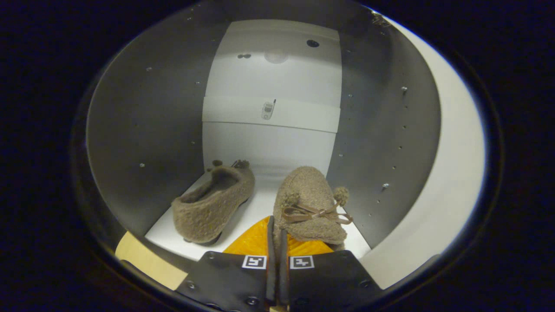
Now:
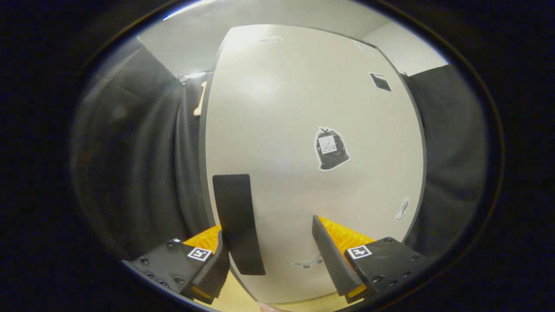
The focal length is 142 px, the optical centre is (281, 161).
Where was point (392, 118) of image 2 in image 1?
out of view
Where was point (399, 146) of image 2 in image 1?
out of view
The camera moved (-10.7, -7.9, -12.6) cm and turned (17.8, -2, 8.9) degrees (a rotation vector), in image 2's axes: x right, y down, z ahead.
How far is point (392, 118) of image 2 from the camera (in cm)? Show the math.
Match in image 1: out of view, so can't triangulate
Depth by eye ≈ 14.7 cm
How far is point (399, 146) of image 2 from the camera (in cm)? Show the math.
Match in image 1: out of view, so can't triangulate
Depth by eye ≈ 14.7 cm
